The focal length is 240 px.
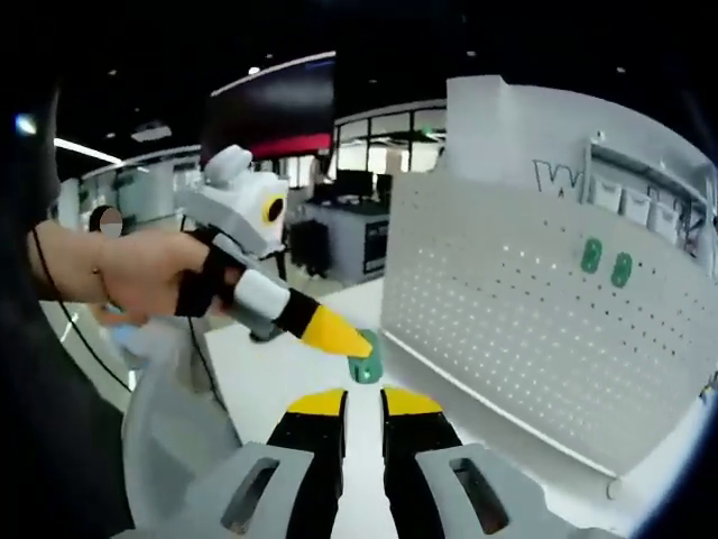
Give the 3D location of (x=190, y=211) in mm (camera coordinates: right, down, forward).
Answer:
(-134, -51, 143)

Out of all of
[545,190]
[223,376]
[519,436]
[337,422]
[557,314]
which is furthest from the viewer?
[545,190]

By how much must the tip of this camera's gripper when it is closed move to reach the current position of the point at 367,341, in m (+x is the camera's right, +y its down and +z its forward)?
(-0.009, -0.010, 0.037)

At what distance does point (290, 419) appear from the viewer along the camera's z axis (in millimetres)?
74

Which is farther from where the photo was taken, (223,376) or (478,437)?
(223,376)

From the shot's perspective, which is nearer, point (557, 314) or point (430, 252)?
point (557, 314)

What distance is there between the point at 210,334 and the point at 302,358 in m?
0.260

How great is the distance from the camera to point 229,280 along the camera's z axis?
0.449 feet

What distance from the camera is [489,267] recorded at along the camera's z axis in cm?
32.5

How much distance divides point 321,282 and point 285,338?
208.9cm

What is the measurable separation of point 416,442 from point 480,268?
32.9cm

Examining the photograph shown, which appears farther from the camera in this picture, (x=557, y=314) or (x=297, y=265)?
(x=297, y=265)

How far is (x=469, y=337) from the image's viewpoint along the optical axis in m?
0.380

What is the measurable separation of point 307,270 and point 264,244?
260.6 cm

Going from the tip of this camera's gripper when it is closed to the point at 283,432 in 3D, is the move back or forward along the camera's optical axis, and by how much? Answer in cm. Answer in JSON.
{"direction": "back", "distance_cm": 6.3}

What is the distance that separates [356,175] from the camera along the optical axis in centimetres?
288.4

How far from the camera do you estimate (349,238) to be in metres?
2.474

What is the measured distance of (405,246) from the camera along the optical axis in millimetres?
454

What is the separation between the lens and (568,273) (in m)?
0.227

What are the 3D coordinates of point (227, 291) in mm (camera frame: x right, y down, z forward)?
(-99, 9, 152)

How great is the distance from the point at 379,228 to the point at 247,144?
1890 millimetres

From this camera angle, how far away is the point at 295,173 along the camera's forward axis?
16.719 ft

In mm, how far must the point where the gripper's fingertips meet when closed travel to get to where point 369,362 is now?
37

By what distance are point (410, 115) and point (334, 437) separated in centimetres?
445.6

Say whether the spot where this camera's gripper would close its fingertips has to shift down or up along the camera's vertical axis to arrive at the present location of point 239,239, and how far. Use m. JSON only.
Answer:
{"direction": "up", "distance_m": 0.084}

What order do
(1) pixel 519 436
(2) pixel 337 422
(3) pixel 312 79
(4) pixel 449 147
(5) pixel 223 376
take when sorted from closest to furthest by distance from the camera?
(2) pixel 337 422 → (1) pixel 519 436 → (5) pixel 223 376 → (3) pixel 312 79 → (4) pixel 449 147

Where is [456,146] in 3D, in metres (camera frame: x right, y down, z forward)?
(1.080, -1.538, 2.321)
